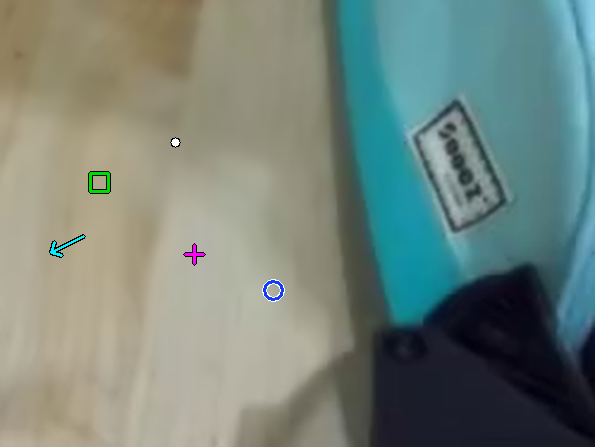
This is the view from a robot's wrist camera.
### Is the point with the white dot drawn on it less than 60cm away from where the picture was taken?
Yes

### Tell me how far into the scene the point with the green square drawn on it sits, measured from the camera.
About 25.7cm

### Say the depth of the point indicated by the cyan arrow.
About 24.4cm

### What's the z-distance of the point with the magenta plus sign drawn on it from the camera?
About 25.4cm

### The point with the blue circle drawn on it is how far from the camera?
About 25.4cm

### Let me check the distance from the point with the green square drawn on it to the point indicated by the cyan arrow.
About 2.6cm

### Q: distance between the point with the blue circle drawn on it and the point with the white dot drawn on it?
About 5.6cm

